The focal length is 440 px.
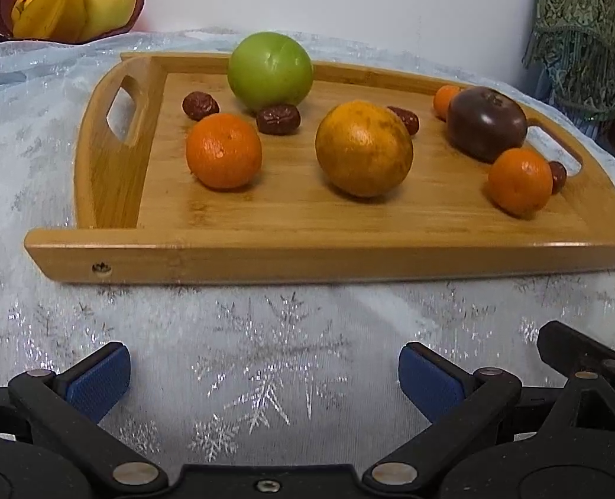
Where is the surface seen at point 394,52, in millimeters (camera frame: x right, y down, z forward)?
(129, -279, 580)

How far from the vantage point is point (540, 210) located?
0.280 metres

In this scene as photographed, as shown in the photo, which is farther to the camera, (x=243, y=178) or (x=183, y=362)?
(x=243, y=178)

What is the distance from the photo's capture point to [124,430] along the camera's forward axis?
13.7cm

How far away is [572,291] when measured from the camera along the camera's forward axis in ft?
0.773

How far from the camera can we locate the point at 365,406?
165mm

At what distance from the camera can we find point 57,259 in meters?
0.160

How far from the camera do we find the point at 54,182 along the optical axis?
0.730 feet

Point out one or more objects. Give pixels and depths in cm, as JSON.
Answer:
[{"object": "big yellow-orange citrus", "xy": [364, 149], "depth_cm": 21.6}, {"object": "dark purple-brown fruit", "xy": [485, 123], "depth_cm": 29.9}, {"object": "wooden tray", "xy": [329, 254], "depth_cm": 18.6}, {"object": "green round fruit", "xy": [269, 71], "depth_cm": 27.5}]

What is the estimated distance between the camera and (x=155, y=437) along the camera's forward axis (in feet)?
0.454

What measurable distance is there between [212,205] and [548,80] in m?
0.717

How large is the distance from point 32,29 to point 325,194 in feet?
1.349

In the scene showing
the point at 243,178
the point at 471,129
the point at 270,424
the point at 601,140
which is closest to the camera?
the point at 270,424

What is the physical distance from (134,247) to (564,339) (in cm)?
18.0

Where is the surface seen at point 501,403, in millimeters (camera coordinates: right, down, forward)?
(41, 32, 82)

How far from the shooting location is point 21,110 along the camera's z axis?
0.293 metres

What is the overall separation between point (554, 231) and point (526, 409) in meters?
0.218

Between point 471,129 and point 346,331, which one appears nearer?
point 346,331
